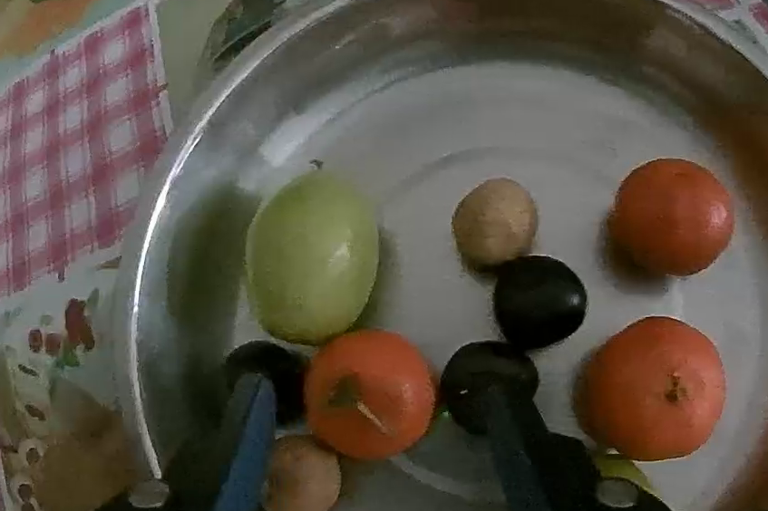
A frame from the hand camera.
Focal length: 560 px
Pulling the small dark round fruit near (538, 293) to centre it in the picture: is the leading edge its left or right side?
left
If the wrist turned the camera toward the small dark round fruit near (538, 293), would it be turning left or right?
right
